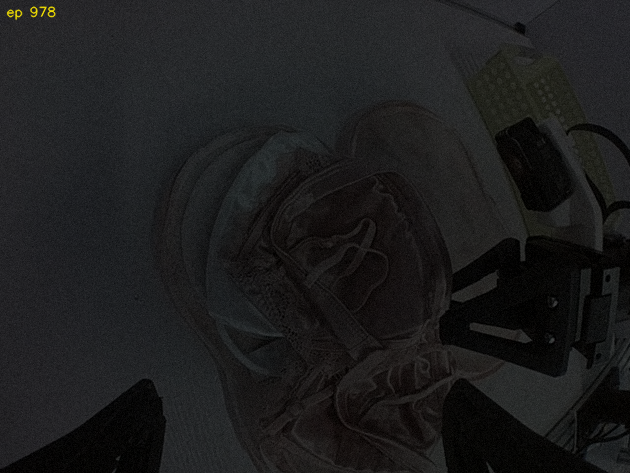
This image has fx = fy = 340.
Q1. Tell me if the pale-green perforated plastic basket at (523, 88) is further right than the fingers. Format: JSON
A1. {"result": true}

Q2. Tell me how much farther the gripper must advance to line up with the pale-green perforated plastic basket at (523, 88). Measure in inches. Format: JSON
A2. {"result_in": 12.2}

